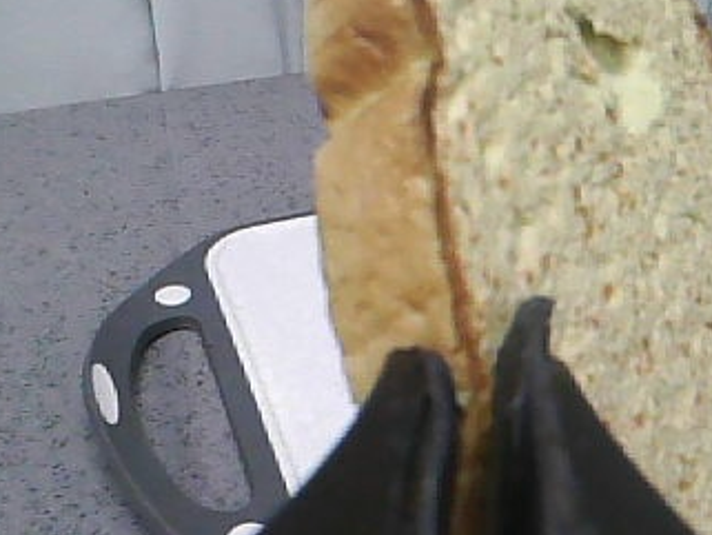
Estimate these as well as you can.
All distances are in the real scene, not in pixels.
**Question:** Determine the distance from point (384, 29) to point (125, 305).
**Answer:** About 37.9 cm.

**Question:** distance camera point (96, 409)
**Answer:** 41.8 cm.

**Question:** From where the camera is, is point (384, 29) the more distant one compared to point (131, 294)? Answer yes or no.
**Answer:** no

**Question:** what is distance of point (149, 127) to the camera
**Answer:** It's 65.5 cm away.

